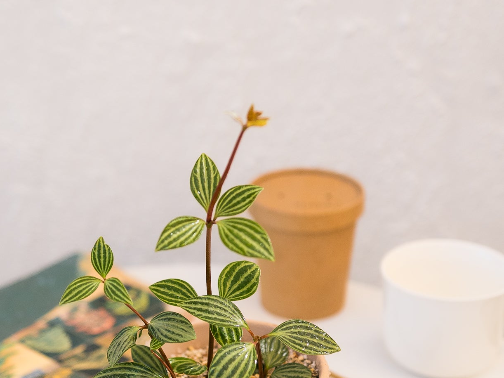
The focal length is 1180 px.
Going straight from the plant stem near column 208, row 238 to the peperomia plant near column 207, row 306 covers 4.0 centimeters.
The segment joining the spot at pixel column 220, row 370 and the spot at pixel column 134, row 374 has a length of 6.0 centimeters.
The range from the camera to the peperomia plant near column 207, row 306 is 65.6 centimeters.
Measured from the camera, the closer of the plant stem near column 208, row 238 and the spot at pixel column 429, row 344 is the plant stem near column 208, row 238.
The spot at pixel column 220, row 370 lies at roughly 64.3 centimeters from the camera.
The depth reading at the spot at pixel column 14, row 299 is 101.4 centimeters.
